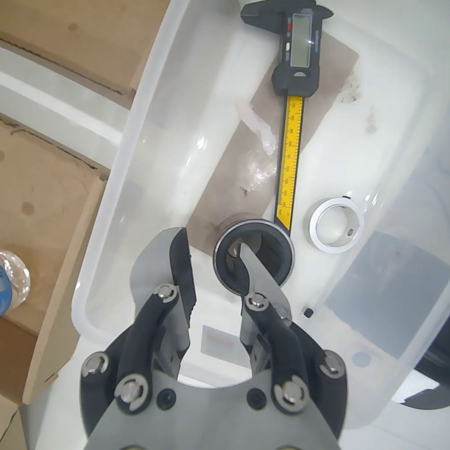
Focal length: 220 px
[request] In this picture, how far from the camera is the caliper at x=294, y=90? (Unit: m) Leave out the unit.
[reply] 0.161
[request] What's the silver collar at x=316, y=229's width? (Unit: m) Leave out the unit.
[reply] 0.049
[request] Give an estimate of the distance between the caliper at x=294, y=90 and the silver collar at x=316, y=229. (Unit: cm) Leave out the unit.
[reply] 11.4
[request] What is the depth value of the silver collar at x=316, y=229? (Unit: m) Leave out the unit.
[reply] 0.192
